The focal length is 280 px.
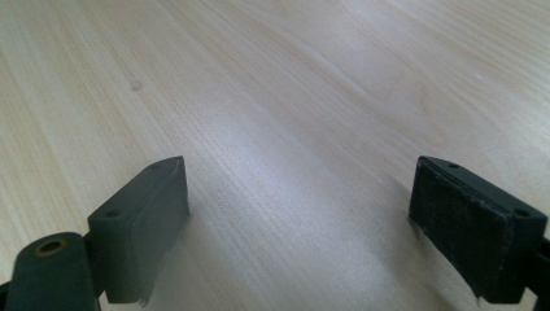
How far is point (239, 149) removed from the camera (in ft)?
0.38

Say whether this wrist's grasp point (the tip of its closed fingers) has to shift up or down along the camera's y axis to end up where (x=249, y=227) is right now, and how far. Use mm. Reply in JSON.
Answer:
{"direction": "down", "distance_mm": 19}

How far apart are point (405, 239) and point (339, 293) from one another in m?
0.03

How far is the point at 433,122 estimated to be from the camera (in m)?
0.12

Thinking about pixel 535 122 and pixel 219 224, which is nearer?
pixel 219 224

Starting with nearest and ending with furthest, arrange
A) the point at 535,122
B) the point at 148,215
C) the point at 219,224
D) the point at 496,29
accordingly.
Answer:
1. the point at 148,215
2. the point at 219,224
3. the point at 535,122
4. the point at 496,29

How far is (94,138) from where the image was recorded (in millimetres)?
118

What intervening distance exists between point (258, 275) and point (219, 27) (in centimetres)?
12.6

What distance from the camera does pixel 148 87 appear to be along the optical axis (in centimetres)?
13.2

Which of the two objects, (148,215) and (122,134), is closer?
(148,215)

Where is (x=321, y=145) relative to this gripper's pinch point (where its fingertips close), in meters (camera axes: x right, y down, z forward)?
(0.010, -0.010, 0.004)

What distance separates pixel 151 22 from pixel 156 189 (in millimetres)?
123

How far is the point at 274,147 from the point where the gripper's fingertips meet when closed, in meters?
0.01

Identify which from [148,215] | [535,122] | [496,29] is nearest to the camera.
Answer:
[148,215]

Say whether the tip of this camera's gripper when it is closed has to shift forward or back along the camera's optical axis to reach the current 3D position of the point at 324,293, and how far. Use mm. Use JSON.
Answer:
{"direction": "back", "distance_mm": 22}

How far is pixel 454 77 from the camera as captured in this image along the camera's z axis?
13.4 cm

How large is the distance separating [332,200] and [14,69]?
0.16m

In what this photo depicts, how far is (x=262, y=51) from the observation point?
0.14 metres

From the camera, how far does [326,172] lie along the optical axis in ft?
0.36

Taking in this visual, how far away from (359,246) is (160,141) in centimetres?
8.8

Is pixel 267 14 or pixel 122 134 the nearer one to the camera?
pixel 122 134

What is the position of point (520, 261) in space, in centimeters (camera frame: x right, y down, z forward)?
(5.2, 2.2, 5.9)

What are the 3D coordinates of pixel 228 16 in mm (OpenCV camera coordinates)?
(-25, -78, 157)

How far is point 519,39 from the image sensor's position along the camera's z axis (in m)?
0.15

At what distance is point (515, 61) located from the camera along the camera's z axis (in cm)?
13.9

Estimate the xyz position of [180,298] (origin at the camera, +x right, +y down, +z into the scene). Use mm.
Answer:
(-30, 46, 90)

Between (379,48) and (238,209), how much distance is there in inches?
4.25
